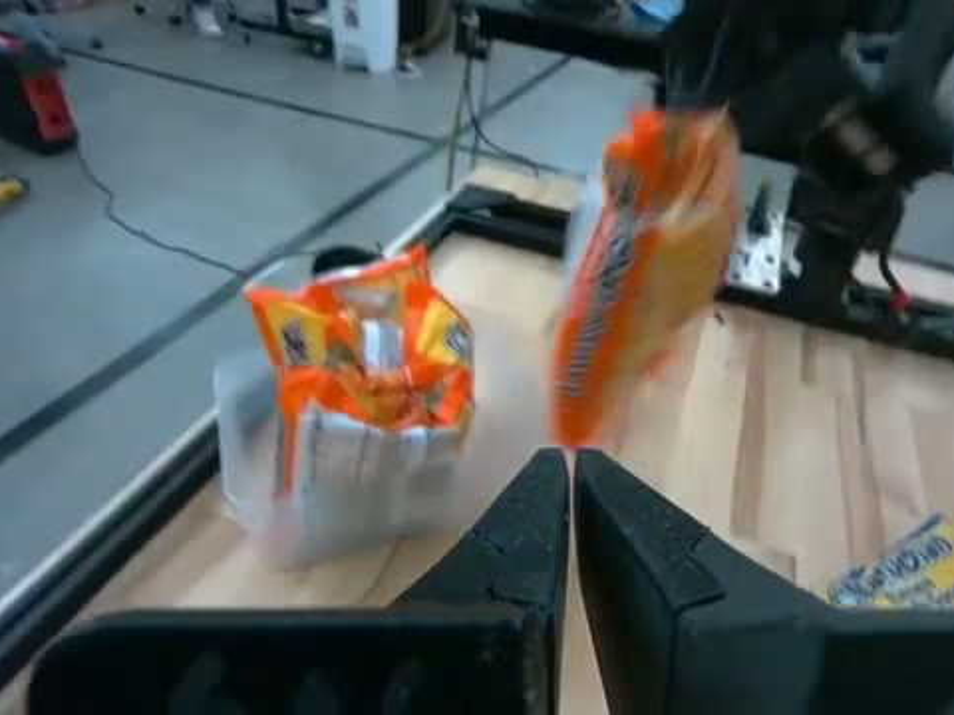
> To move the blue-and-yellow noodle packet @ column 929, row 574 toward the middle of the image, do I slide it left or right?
Left
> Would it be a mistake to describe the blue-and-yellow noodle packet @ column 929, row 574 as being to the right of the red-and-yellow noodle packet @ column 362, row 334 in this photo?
No
